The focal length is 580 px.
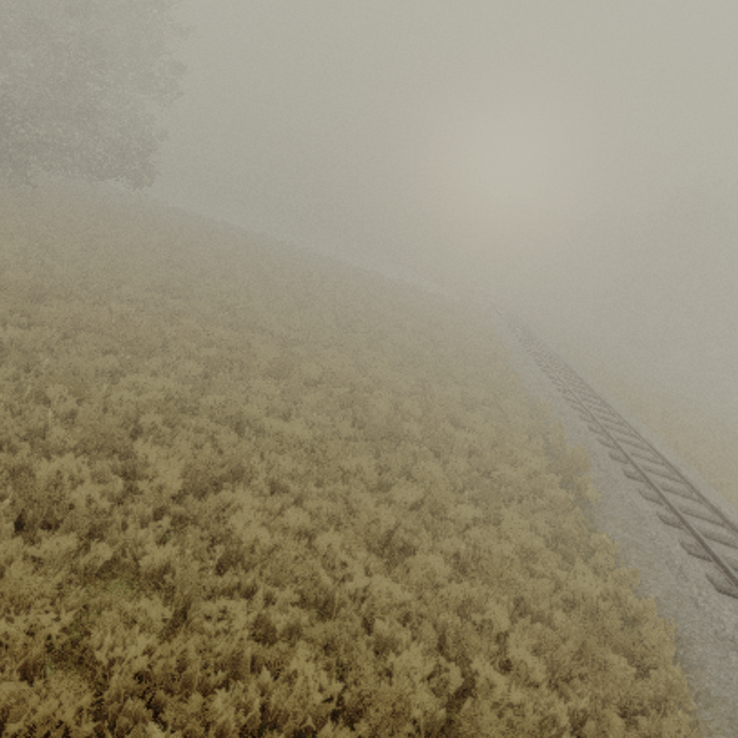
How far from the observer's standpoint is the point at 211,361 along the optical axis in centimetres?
1411

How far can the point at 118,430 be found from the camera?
939 centimetres

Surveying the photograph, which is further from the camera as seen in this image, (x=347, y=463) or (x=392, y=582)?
(x=347, y=463)

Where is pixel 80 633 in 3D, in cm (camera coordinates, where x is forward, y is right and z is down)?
(644, -288, 260)

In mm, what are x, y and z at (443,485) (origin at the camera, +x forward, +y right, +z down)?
(10902, 1378, 2038)

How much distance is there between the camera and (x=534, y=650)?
8.24m

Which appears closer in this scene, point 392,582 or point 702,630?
point 392,582

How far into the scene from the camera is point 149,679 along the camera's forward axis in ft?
19.8

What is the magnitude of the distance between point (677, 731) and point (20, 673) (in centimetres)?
729

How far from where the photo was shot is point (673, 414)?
29.9 meters

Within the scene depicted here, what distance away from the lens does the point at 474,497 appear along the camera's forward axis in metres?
11.9

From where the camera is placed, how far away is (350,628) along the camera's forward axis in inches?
290

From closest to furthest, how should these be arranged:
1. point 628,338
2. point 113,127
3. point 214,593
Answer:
point 214,593
point 113,127
point 628,338

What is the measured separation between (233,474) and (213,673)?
171 inches

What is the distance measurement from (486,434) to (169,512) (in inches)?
373

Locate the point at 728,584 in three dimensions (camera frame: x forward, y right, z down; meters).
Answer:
(10.72, 6.44, 3.79)

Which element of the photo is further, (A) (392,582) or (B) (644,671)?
(B) (644,671)

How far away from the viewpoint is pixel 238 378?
524 inches

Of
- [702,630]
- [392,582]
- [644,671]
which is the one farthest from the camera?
[702,630]

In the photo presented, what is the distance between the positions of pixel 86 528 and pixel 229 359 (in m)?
7.82

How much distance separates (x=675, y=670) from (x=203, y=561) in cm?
625
